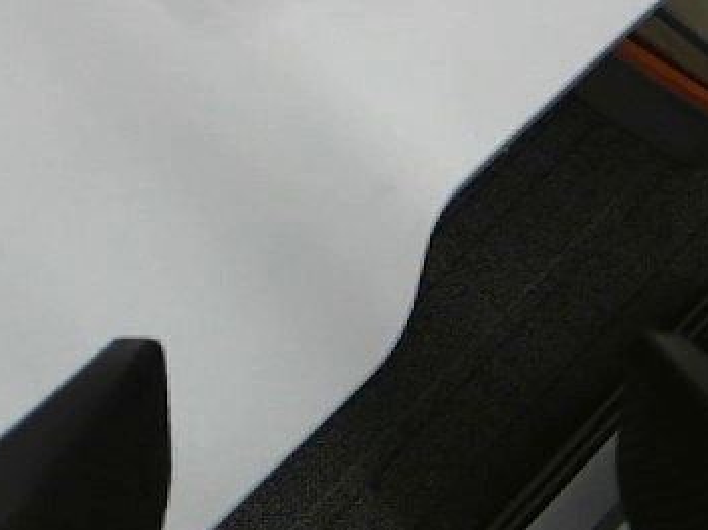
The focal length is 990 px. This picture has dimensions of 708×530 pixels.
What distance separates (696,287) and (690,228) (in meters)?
0.060

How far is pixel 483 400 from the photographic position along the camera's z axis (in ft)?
3.222

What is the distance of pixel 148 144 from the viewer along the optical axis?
1.086ft

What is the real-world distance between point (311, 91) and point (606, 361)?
2.384ft

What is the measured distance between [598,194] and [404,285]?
73.5 centimetres

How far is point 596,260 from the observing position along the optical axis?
1.006 m

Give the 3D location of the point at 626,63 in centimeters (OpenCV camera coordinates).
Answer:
(23.1, -17.0, 82.4)

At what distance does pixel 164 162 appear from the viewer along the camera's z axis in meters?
0.330

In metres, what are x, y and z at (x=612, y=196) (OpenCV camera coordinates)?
(0.266, -0.070, 1.016)

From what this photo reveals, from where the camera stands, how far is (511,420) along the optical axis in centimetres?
98.2

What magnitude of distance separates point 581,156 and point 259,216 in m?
0.749

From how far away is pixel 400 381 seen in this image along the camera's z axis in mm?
981

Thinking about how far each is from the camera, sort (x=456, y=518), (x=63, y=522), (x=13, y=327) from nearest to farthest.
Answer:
(x=63, y=522) < (x=13, y=327) < (x=456, y=518)

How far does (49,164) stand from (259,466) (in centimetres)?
11.9

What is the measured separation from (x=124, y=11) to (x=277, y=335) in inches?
4.87

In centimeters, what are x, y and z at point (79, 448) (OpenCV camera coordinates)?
(-2.5, 1.6, 9.4)

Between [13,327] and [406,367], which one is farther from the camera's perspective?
[406,367]

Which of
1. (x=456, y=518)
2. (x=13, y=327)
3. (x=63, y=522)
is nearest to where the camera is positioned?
(x=63, y=522)

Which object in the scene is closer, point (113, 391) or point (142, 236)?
point (113, 391)

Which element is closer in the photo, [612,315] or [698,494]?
[698,494]

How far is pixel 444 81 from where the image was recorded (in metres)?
0.334

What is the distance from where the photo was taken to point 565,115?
3.359 feet

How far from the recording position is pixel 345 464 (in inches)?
38.21
